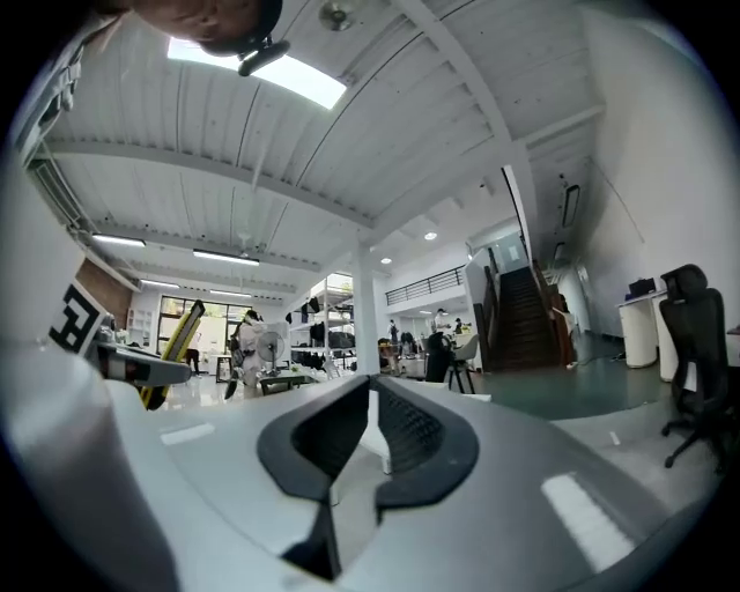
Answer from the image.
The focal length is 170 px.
Query: Which one's nearer, pixel [533, 301] or pixel [368, 155]?
Result: Pixel [368, 155]
Query: Estimate the camera's range to pixel [409, 252].
Result: Around 8.16 m
Query: Is pixel [443, 266] further away from the camera than pixel [334, 137]? Write 1 for yes and 0 for no.
Result: 1
Query: distance from camera to pixel [365, 297]?
Result: Around 2.51 m
Query: Straight-line distance, pixel [533, 301] to pixel [443, 266]?
Result: Around 4.05 m
Query: Estimate the true distance between pixel [409, 252] and pixel [368, 155].
Result: Around 6.89 m
